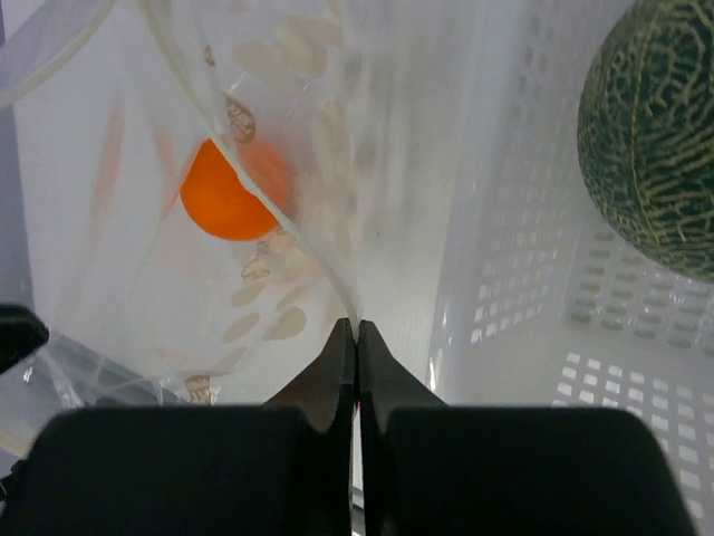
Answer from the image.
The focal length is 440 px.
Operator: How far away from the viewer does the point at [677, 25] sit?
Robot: About 0.125 m
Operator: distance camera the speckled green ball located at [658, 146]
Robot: About 0.130 m
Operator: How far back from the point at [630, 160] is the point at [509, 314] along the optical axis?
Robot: About 0.128 m
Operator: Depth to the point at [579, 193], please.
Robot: About 0.235 m
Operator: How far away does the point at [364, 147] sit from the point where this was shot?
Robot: About 0.299 m
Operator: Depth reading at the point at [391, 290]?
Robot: About 0.308 m
